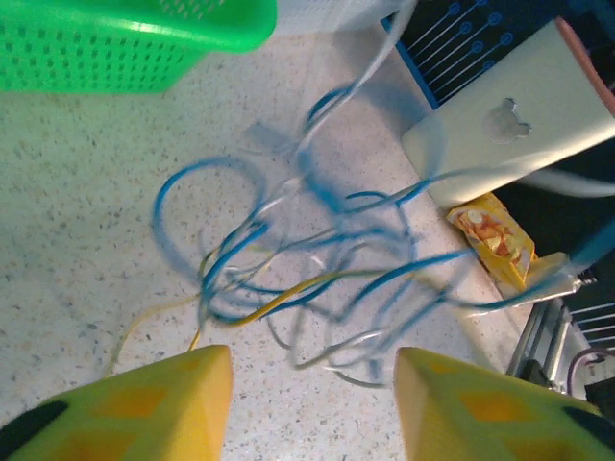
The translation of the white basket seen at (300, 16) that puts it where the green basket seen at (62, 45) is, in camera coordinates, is 11 cm to the left, 12 cm down and 19 cm back.
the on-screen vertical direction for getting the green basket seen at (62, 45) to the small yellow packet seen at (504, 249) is down
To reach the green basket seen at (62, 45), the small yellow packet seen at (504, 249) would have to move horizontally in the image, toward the left.
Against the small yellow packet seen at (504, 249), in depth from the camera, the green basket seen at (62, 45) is closer.
